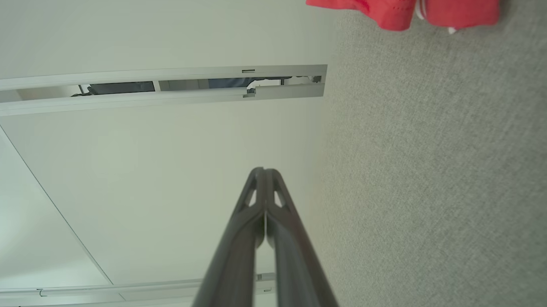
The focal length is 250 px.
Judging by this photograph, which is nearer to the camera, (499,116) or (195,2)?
(499,116)

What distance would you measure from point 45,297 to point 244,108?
1.539 m

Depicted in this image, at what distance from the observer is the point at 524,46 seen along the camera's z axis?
0.114 meters

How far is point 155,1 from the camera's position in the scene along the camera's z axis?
1.863 feet

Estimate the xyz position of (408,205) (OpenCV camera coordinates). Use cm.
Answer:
(10.6, 4.1, 20.0)

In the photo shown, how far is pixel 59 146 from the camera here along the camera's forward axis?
75.1 cm

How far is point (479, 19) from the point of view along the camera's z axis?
0.121m

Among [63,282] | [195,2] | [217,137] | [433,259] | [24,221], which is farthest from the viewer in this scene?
[63,282]

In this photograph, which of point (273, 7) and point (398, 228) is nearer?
point (398, 228)

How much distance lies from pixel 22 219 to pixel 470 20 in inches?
54.70

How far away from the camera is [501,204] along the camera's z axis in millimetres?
130

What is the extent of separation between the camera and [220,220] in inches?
39.64

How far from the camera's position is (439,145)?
16.7cm

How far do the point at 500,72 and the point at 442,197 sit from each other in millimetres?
81

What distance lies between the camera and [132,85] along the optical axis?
0.670 m

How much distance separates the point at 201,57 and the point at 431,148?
2.029 ft

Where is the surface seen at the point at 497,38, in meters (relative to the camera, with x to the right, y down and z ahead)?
(0.112, -0.057, 0.125)

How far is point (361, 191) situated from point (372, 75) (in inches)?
4.77

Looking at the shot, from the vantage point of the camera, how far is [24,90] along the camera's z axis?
0.642 meters

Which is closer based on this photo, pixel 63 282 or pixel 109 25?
pixel 109 25

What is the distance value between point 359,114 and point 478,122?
5.32 inches

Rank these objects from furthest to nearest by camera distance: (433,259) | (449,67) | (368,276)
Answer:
(368,276)
(433,259)
(449,67)

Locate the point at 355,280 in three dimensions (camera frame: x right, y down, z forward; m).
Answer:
(0.099, 0.154, 0.301)
